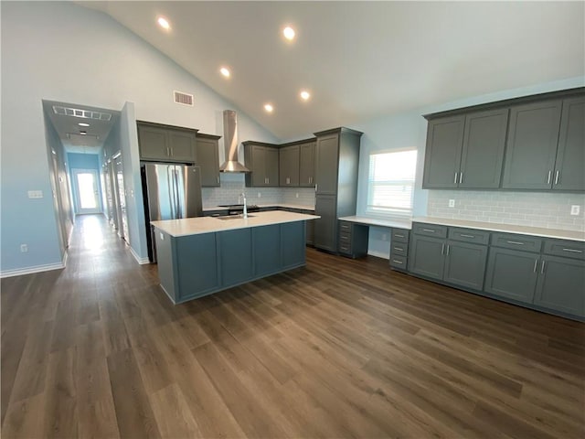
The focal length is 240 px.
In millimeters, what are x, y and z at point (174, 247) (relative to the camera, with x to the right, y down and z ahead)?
(-1403, 331, 2836)

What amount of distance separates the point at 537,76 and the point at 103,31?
652 centimetres

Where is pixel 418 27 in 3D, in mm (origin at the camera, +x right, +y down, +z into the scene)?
(1451, -2211, 2762)

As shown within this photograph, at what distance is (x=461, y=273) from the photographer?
333cm

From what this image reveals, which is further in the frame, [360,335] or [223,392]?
[360,335]

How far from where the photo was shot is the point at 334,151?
4.78 metres

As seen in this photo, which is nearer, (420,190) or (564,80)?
(564,80)

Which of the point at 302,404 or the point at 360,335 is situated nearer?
the point at 302,404

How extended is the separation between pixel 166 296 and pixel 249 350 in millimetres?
1609

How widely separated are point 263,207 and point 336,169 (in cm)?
237

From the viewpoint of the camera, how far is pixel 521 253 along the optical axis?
2861 mm

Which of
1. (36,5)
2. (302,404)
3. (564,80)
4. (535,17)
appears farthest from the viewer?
(36,5)

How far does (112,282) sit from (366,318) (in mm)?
3622

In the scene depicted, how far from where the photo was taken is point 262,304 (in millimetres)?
2967

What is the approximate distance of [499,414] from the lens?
1.56 meters

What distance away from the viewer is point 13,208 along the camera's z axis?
3654 mm

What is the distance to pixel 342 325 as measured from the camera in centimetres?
254

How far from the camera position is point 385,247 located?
15.8 ft

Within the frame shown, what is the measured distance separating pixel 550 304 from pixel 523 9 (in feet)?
10.2

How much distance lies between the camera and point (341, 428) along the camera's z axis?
4.79ft

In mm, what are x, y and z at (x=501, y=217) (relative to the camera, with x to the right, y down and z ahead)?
(2979, -33, 3412)

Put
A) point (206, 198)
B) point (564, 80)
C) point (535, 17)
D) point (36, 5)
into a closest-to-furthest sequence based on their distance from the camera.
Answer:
point (535, 17), point (564, 80), point (36, 5), point (206, 198)

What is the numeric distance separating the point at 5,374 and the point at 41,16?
4848 millimetres
